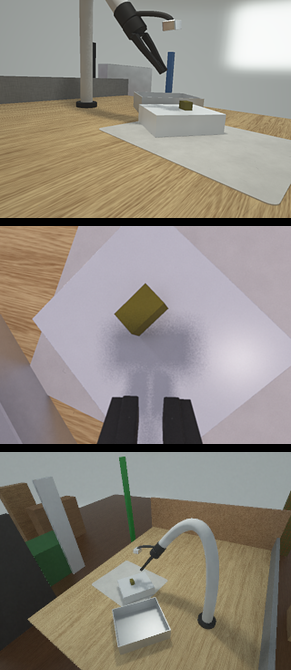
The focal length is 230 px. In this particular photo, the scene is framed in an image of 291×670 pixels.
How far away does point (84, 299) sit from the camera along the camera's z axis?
0.232m

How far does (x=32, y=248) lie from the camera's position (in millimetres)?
324

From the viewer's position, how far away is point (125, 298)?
22.1cm

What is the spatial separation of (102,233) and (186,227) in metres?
0.105

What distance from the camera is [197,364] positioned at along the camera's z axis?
200mm

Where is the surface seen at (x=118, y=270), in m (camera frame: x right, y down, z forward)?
(-0.026, -0.062, 0.226)

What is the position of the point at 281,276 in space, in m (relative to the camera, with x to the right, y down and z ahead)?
(0.143, -0.062, 0.241)

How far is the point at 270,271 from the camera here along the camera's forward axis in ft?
0.801

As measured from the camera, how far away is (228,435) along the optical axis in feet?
0.787

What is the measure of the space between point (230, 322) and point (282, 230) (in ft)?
0.432

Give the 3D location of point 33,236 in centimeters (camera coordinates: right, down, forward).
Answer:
(-15.6, -13.7, 32.6)

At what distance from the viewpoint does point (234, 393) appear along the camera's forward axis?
0.190 meters

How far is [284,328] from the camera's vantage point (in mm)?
236

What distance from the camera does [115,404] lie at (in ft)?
0.316
